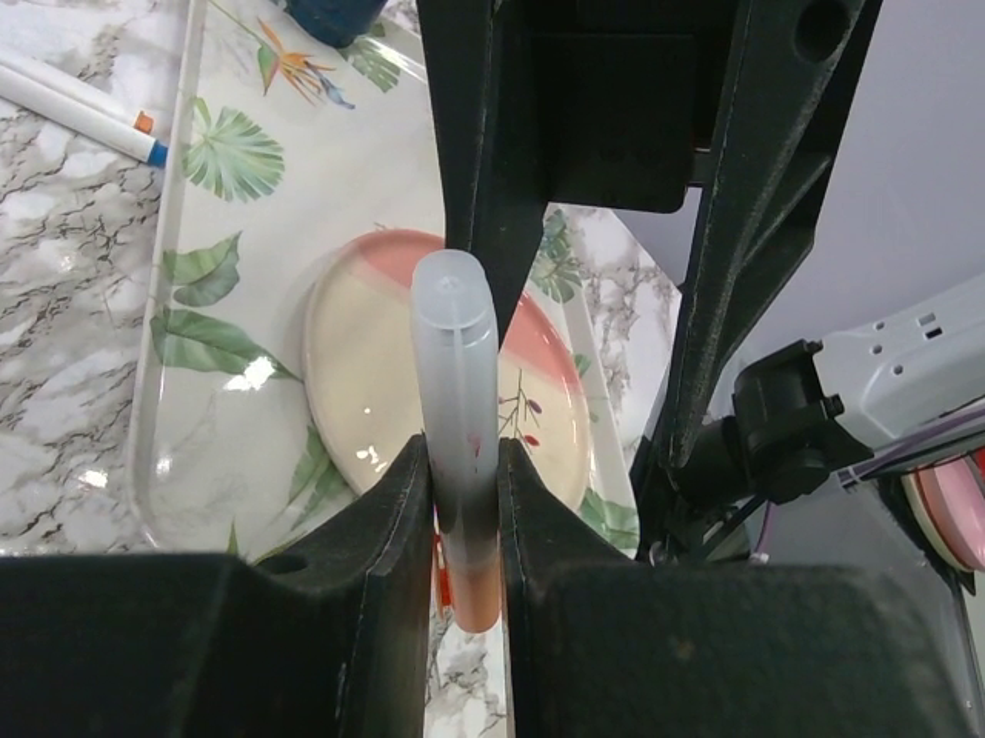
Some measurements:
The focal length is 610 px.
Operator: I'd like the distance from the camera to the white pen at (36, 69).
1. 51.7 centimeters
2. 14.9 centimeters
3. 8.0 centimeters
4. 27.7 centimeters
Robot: 4
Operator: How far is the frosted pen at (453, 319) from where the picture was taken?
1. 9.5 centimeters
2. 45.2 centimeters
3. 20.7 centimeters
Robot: 1
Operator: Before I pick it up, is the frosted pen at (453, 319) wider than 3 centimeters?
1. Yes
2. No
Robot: 2
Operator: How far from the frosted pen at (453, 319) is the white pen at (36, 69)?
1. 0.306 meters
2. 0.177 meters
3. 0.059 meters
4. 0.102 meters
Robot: 1
